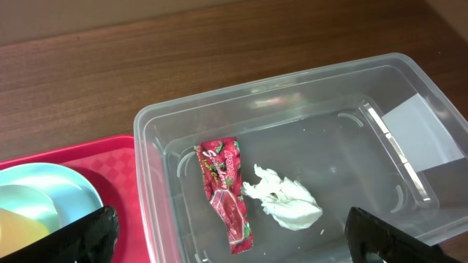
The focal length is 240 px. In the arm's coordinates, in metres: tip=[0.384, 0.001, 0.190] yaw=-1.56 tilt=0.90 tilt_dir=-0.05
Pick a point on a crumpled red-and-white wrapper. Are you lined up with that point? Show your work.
Crumpled red-and-white wrapper: at (227, 191)
Where the gripper would land, going straight down: (219, 238)
Gap right in the picture ≈ 0.009 m
Gap up in the picture ≈ 0.051 m
Picture right, in the arm's axes = (cos(yaw), sin(yaw)) = (cos(-1.56), sin(-1.56)) = (0.011, -1.000)
Picture up, in the arm's axes = (-sin(yaw), cos(yaw)) = (1.000, 0.011)
Move = gap right · picture right + gap up · picture up = 0.009 · (0.011, -1.000) + 0.051 · (1.000, 0.011) = (0.051, -0.008) m
Goal = tip + move = (0.384, 0.001) + (0.051, -0.008) = (0.435, -0.007) m
Length of the move = √(0.051² + (-0.008)²) = 0.052 m
Lined up (within 0.02 m)? 0.052 ≥ 0.02, so no
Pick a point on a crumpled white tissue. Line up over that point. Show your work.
Crumpled white tissue: at (284, 201)
Where the gripper would land, going straight down: (219, 238)
Gap right in the picture ≈ 0.071 m
Gap up in the picture ≈ 0.037 m
Picture right, in the arm's axes = (cos(yaw), sin(yaw)) = (cos(-1.56), sin(-1.56)) = (0.011, -1.000)
Picture up, in the arm's axes = (-sin(yaw), cos(yaw)) = (1.000, 0.011)
Move = gap right · picture right + gap up · picture up = 0.071 · (0.011, -1.000) + 0.037 · (1.000, 0.011) = (0.038, -0.071) m
Goal = tip + move = (0.384, 0.001) + (0.038, -0.071) = (0.422, -0.070) m
Length of the move = √(0.038² + (-0.071)²) = 0.081 m
Lined up already (within 0.02 m)? 0.081 ≥ 0.02, so no
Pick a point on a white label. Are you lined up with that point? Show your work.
White label: at (420, 125)
Where the gripper would land, going straight down: (219, 238)
Gap right in the picture ≈ 0.230 m
Gap up in the picture ≈ 0.120 m
Picture right, in the arm's axes = (cos(yaw), sin(yaw)) = (cos(-1.56), sin(-1.56)) = (0.011, -1.000)
Picture up, in the arm's axes = (-sin(yaw), cos(yaw)) = (1.000, 0.011)
Move = gap right · picture right + gap up · picture up = 0.230 · (0.011, -1.000) + 0.120 · (1.000, 0.011) = (0.123, -0.229) m
Goal = tip + move = (0.384, 0.001) + (0.123, -0.229) = (0.507, -0.228) m
Length of the move = √(0.123² + (-0.229)²) = 0.260 m
Lined up (within 0.02 m)? 0.260 ≥ 0.02, so no
